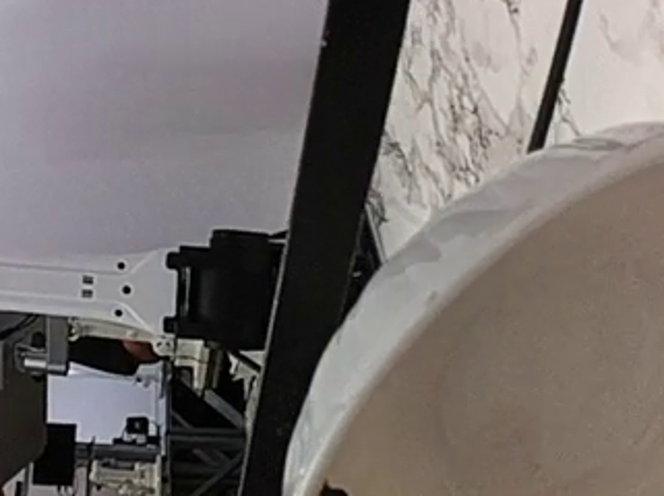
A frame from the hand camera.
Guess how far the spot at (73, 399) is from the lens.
140.5 inches
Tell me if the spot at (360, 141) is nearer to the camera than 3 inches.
no
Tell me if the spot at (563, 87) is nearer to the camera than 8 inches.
no
